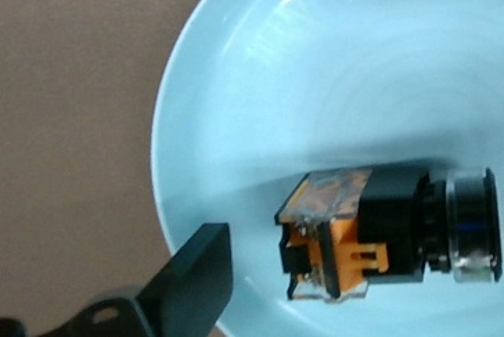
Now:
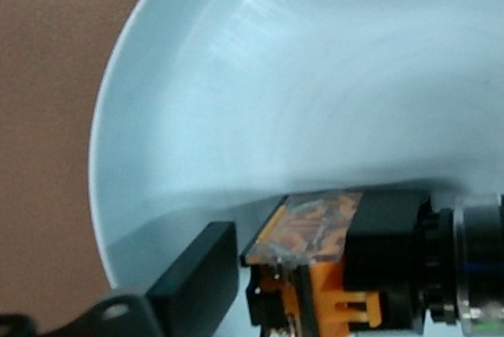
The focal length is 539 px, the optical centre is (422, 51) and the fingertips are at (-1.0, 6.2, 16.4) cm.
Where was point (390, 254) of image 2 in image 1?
[395, 214]
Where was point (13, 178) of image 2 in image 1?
[84, 158]
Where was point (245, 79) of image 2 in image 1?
[275, 75]
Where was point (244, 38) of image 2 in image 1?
[273, 41]
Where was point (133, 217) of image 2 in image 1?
[184, 189]
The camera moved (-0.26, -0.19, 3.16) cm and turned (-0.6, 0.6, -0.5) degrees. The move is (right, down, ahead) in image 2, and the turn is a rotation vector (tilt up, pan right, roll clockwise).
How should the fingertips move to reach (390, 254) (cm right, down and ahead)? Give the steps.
Match in image 1: (395, 214)
Lens distortion: small
Corrected for the turn = (395, 214) rotated by (0.6, -0.6, 0.5) degrees = (388, 208)
Disparity in y = 208 − 254 = -46 px
Pixels from centre = 208 − 51 = 157 px
Depth = (focal length × move down − pixels from centre × move ahead) / disparity = (539 × (-0.19) − 157 × 3.16) / (-46) = (-102.41 − 496.12) / (-46) = -598.53 / (-46) = 13.0 cm
Right of the camera = (x − centre x) × depth / focal length = (390 − 422) × 13.0 / 539 = -0.8 cm
Down from the camera = (y − centre y) × depth / focal length = (254 − 51) × 13.0 / 539 = 4.9 cm
From the fingertips = (right, down, depth) − fingertips = (-0.8, 4.9, 13.0) − (-1.0, 6.2, 16.4) = (0.2, -1.3, -3.4) cm
Between the fingers? maybe
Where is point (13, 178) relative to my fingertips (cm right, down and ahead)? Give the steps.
Match in image 1: (84, 158)
Lens distortion: small
Corrected for the turn = (84, 158) rotated by (0.6, -0.6, 0.5) degrees = (76, 150)
Disparity in x = 76 − 13 = 63 px
Pixels from centre = 76 − 422 = -346 px
Depth = (focal length × move right − pixels from centre × move ahead) / disparity = (539 × (-0.26) − (-346) × 3.16) / 63 = (-140.14 − (-1093.36)) / 63 = 953.22 / 63 = 15.1 cm
Right of the camera = (x − centre x) × depth / focal length = (13 − 422) × 15.1 / 539 = -11.5 cm
Down from the camera = (y − centre y) × depth / focal length = (178 − 51) × 15.1 / 539 = 3.6 cm
From the fingertips = (right, down, depth) − fingertips = (-11.5, 3.6, 15.1) − (-1.0, 6.2, 16.4) = (-10.5, -2.6, -1.3) cm
Between the fingers? no
